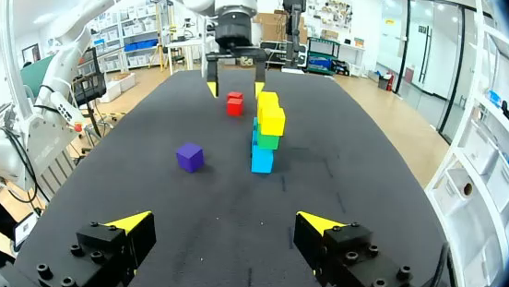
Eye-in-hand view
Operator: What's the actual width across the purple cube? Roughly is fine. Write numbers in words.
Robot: four centimetres
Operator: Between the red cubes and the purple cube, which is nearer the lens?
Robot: the purple cube
